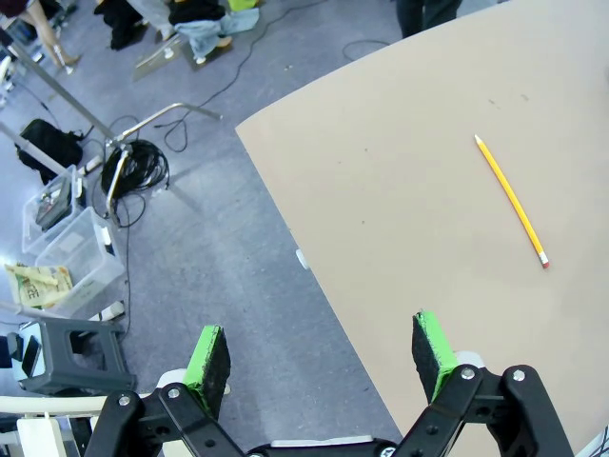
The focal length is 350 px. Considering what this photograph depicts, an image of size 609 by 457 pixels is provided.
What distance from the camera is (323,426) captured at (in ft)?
3.539

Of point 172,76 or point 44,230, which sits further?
point 172,76

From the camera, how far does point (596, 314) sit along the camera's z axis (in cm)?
27.8

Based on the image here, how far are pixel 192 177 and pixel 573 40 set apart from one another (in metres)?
1.553

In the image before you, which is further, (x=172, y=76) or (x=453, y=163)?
(x=172, y=76)

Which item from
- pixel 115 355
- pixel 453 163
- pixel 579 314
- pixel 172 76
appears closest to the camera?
pixel 579 314

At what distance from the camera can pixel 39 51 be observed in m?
2.839

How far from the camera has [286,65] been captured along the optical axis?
5.561 ft

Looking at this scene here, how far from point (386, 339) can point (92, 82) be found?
2890mm

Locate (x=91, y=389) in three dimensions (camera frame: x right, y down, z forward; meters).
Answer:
(-0.831, 0.616, 1.077)

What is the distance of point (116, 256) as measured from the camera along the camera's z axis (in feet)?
4.882

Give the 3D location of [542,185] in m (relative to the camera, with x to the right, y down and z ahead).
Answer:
(0.287, -0.057, 0.343)

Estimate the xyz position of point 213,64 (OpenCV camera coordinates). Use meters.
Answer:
(-0.538, -1.005, 1.848)

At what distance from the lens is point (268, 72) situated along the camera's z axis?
1705 mm

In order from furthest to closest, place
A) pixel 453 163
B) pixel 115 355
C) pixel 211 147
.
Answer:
1. pixel 211 147
2. pixel 115 355
3. pixel 453 163

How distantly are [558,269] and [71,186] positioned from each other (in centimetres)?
204.5

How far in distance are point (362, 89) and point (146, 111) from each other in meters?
1.836

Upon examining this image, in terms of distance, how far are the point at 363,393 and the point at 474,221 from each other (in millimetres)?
931

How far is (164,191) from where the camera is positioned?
1598mm

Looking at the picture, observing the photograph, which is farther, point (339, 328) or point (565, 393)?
point (339, 328)

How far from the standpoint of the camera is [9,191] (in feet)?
6.870

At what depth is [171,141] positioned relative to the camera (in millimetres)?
1706

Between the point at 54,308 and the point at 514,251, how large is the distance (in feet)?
5.923
